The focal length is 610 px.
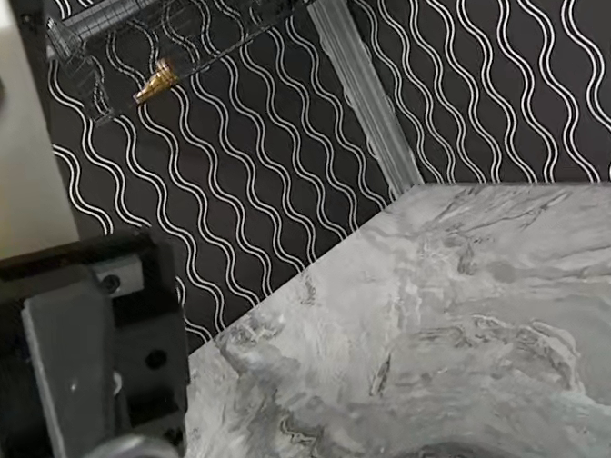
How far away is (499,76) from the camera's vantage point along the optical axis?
72.5cm

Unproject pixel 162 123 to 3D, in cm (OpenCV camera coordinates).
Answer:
(-19.1, -13.0, 77.8)

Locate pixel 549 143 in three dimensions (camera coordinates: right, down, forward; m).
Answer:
(0.268, -0.092, 0.716)

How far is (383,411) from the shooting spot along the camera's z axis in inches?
18.93

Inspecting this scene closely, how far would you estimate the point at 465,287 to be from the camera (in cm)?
58.0

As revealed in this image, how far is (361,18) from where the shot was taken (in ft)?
2.83

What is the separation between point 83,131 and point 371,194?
1.413 ft

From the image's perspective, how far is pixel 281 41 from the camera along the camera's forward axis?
2.801 ft

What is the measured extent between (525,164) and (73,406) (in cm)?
70.9

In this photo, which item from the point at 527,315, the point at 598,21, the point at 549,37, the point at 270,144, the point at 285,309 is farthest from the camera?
the point at 270,144

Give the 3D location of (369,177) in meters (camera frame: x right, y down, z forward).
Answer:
(0.090, -0.074, 0.935)

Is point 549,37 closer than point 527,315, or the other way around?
point 527,315

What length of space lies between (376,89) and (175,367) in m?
0.76

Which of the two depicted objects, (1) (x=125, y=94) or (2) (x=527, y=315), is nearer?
(2) (x=527, y=315)

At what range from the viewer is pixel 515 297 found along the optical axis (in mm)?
532

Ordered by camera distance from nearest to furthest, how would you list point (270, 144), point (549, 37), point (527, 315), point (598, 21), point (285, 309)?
1. point (527, 315)
2. point (598, 21)
3. point (549, 37)
4. point (285, 309)
5. point (270, 144)

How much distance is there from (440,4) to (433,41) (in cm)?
4.9

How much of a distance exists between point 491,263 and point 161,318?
468mm

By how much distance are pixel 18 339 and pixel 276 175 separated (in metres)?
0.72

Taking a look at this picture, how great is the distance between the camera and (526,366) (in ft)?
1.48

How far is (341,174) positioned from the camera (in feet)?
2.99

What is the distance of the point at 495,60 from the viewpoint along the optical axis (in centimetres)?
72.0

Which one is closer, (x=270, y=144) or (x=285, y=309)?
(x=285, y=309)
